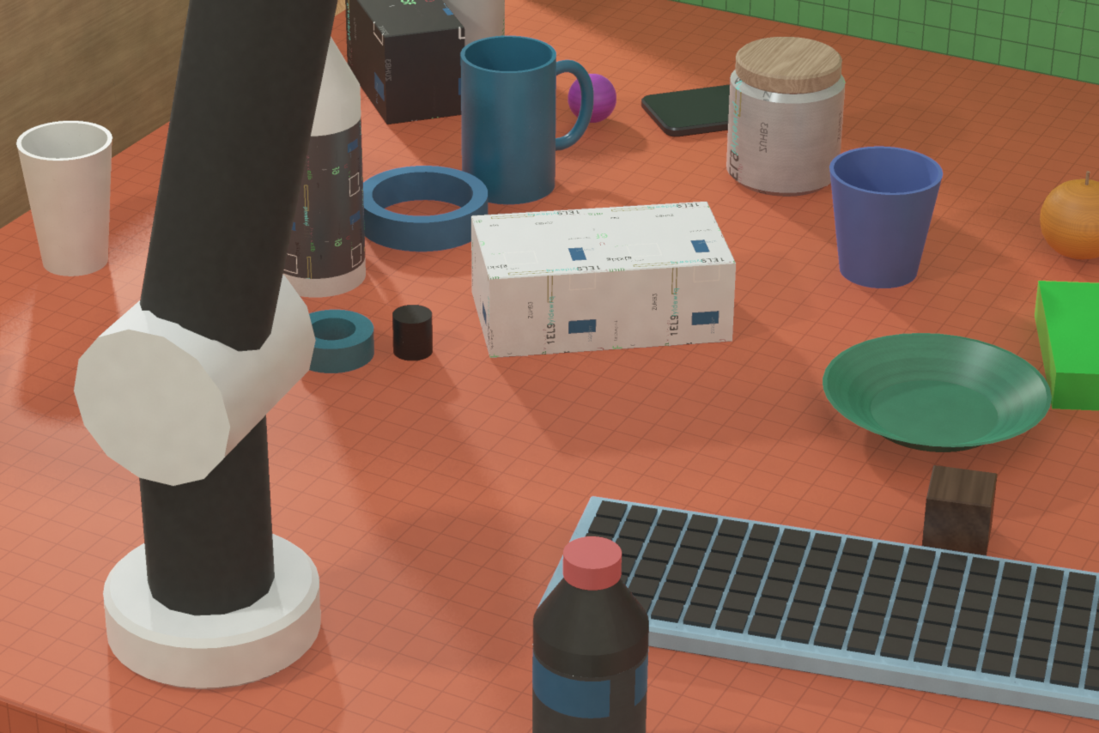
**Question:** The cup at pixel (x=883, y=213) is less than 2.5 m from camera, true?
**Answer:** yes

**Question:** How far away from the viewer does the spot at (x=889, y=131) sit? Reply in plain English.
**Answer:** Measured from the camera, the spot at (x=889, y=131) is 2.14 m away.

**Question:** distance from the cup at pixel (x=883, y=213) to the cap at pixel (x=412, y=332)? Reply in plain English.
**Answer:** In the real scene, the cup at pixel (x=883, y=213) and the cap at pixel (x=412, y=332) are separated by 0.35 m, point to point.

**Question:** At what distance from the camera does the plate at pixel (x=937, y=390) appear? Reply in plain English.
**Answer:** The camera is separated from the plate at pixel (x=937, y=390) by 1.77 m.

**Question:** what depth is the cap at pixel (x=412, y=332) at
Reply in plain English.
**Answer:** Relative to the camera, the cap at pixel (x=412, y=332) sits at a depth of 1.80 m.

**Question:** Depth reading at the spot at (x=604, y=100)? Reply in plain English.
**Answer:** The distance between the lens and the spot at (x=604, y=100) is 2.13 m.

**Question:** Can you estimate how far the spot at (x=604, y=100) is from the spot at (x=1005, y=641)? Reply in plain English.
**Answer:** A straight line from the spot at (x=1005, y=641) to the spot at (x=604, y=100) would be 0.76 m long.

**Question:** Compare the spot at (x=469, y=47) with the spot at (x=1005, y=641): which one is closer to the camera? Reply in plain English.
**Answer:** Of the spot at (x=469, y=47) and the spot at (x=1005, y=641), the lower depth value goes to the spot at (x=1005, y=641).

